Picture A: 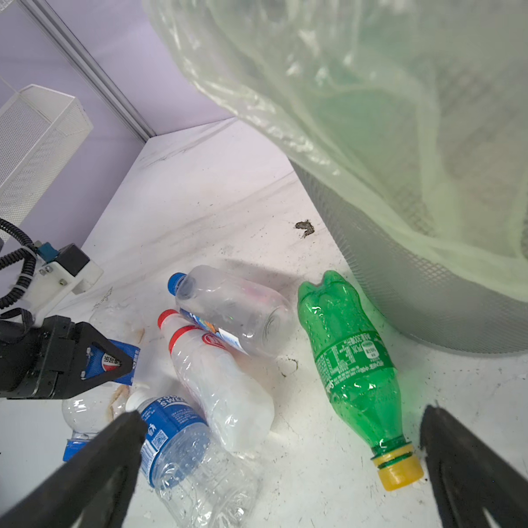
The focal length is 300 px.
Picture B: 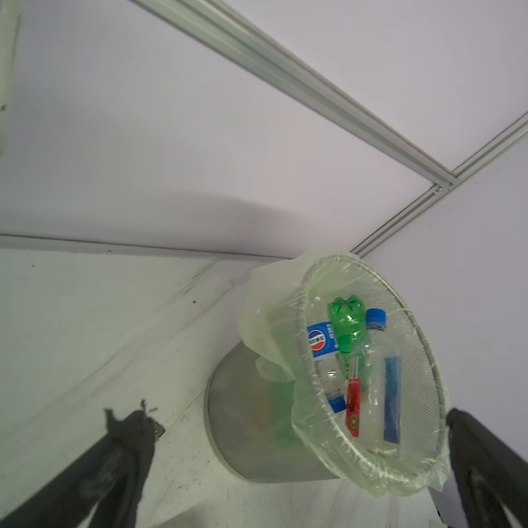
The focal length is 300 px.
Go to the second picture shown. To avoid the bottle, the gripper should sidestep left.
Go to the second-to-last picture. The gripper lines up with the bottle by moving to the right.
